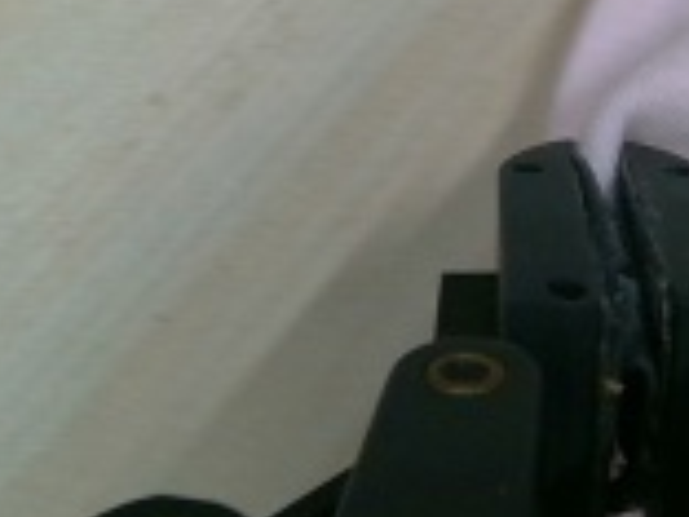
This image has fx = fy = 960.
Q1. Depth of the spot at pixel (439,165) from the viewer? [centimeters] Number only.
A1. 12.8

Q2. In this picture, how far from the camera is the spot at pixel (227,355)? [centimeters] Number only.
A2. 12.5

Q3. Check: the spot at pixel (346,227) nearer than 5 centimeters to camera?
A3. no

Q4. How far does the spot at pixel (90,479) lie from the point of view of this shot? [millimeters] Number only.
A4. 124

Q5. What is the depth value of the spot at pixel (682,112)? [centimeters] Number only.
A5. 9.2

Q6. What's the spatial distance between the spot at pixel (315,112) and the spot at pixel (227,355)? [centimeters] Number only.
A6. 3.4

